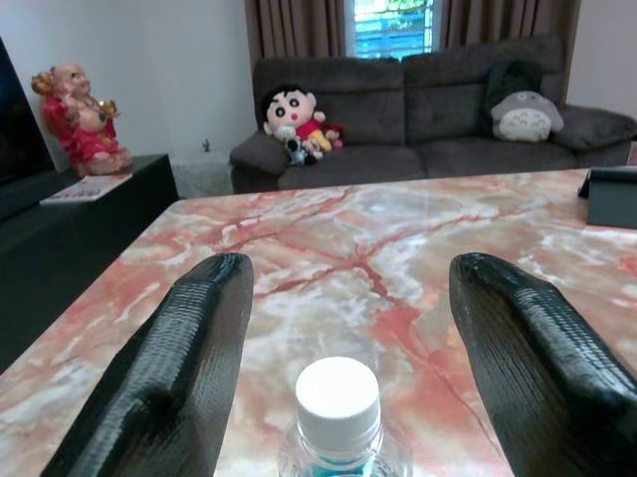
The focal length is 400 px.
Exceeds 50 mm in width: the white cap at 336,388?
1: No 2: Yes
1
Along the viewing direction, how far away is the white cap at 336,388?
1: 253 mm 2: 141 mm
2
